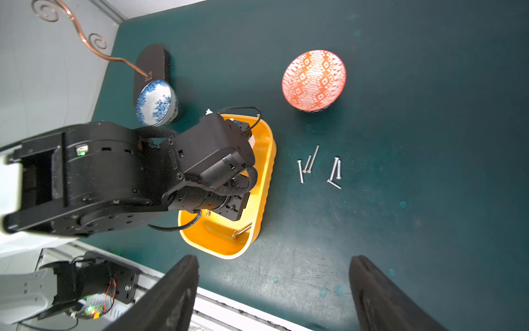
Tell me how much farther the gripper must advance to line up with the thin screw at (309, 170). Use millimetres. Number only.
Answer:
259
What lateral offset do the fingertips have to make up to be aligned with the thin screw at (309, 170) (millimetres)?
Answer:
right: 78
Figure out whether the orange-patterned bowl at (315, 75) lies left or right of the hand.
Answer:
right
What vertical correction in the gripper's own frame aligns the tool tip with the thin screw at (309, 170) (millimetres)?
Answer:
down: 89
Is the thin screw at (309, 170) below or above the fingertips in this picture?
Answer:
above
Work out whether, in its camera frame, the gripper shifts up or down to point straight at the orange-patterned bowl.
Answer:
up
